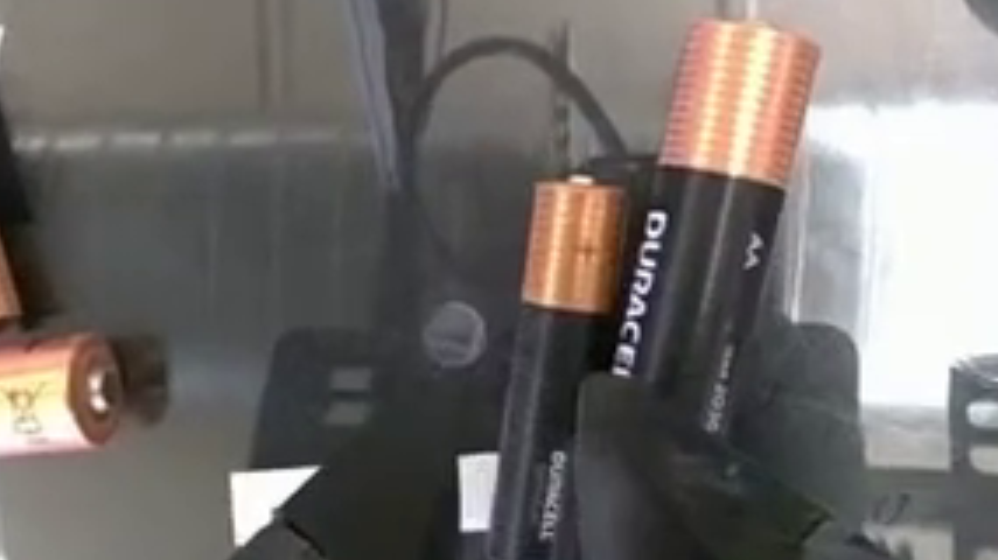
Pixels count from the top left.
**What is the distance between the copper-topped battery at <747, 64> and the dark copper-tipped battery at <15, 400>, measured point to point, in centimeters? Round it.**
About 10 cm, straight-line.

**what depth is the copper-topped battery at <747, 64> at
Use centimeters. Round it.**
13 cm or so.

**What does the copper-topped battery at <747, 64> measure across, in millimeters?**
It's about 14 mm across.

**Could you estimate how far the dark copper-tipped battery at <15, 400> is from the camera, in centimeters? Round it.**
Close to 15 cm.

